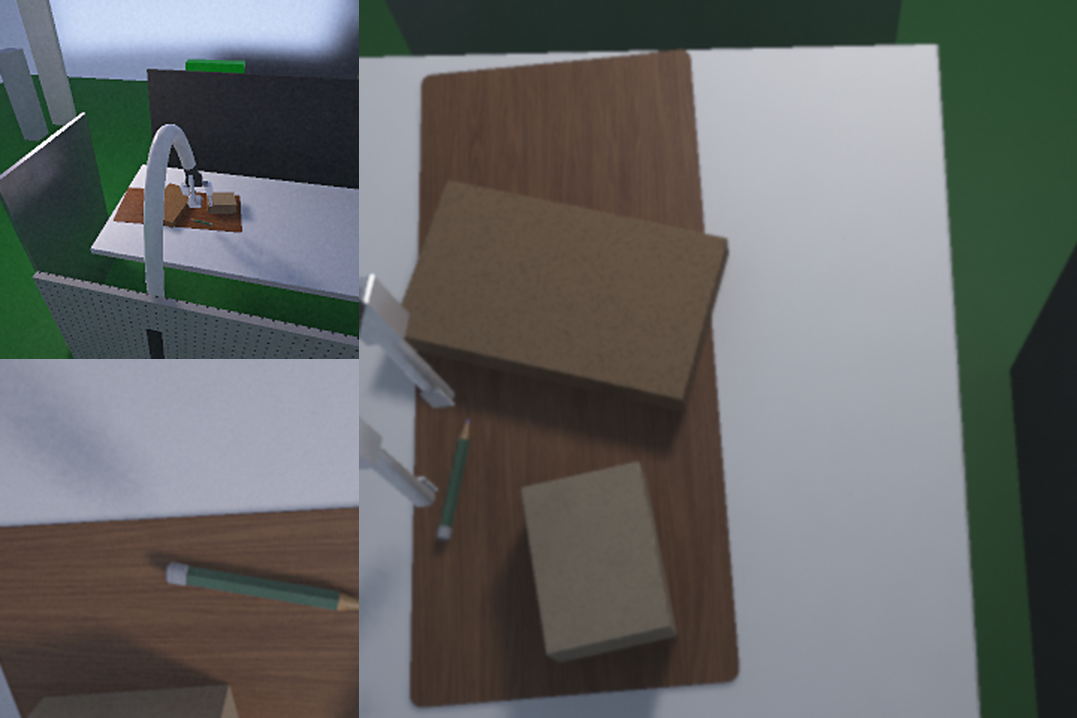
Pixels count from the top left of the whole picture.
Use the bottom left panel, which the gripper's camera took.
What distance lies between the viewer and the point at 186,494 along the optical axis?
7.35 inches

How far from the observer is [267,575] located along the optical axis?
0.19 metres

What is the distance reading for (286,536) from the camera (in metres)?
0.18

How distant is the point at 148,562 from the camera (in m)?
0.20

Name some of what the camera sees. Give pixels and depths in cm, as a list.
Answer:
- pencil [263, 587]: 18.1 cm

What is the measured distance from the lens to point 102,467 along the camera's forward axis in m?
0.19

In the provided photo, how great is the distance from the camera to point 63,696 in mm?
246

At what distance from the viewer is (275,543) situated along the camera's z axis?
0.18m

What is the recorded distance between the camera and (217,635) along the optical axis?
0.674 ft
